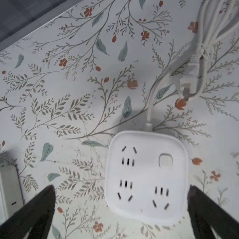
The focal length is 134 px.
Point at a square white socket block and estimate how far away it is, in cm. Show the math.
Pixel: (146, 178)
Edge pixels: (105, 175), (187, 180)
Size in pixels = sqrt((187 - 105)**2 + (180 - 175)**2) = 82 px
Physical size ~ 9.7 cm
Depth = focal length * physical size / size in pixels = 134 * 9.7 / 82 = 15.9 cm
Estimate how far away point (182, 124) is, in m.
0.186
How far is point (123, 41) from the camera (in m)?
0.215
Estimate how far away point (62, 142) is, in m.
0.218
